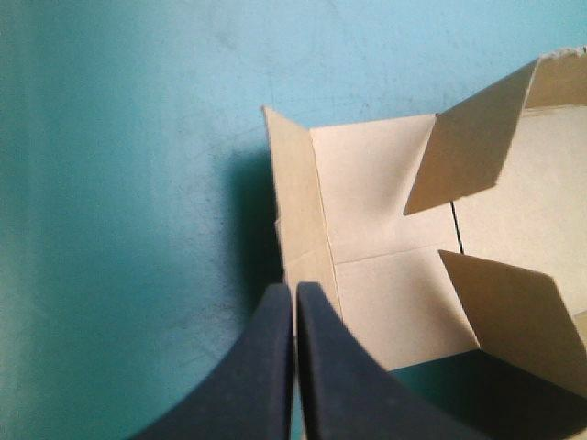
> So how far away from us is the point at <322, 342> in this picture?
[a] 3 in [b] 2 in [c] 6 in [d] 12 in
a
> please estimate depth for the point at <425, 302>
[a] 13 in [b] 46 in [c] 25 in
a
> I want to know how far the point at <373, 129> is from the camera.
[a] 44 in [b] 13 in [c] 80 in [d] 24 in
b
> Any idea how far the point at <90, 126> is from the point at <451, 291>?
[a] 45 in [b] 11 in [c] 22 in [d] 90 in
b
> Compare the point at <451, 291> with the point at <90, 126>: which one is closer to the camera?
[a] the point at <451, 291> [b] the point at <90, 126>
b
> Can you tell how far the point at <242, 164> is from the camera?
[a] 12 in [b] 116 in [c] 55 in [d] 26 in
a
